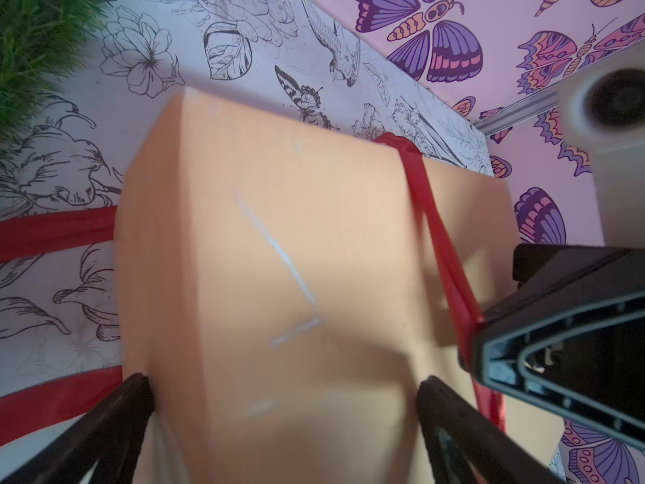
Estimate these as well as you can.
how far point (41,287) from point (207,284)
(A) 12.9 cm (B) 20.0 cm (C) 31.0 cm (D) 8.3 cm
A
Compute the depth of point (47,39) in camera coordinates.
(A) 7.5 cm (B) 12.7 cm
B
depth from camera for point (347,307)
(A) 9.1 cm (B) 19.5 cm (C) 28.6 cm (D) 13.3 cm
A
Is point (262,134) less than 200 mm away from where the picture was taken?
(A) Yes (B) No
A
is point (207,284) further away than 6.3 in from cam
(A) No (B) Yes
A
